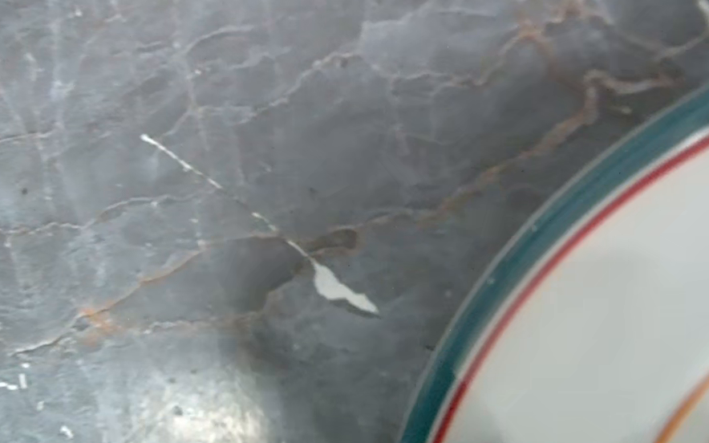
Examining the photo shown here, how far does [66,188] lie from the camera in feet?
0.424

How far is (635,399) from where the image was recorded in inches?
4.14

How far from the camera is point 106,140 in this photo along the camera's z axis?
126 mm

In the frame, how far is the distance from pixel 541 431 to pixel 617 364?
0.017 meters

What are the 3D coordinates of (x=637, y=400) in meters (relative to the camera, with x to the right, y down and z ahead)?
(0.049, 0.029, 0.105)

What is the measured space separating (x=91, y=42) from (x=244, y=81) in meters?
0.043

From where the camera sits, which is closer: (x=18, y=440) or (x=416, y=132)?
(x=416, y=132)

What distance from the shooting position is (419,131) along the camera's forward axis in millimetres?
114

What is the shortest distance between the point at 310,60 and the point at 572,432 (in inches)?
3.32

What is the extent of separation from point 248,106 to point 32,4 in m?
0.066

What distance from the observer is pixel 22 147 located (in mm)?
130

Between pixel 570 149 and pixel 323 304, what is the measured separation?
5.8 cm

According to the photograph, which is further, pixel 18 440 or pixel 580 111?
pixel 18 440

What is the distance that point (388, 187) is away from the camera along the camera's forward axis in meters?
0.116

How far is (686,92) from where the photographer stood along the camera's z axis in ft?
0.348

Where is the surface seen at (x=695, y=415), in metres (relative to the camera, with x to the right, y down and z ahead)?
(0.058, 0.031, 0.105)

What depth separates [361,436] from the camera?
4.83 inches

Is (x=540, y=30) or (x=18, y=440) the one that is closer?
(x=540, y=30)

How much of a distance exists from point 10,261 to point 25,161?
26mm

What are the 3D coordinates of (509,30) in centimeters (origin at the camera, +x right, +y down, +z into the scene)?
(3.0, -3.6, 11.0)

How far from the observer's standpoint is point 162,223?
0.412ft
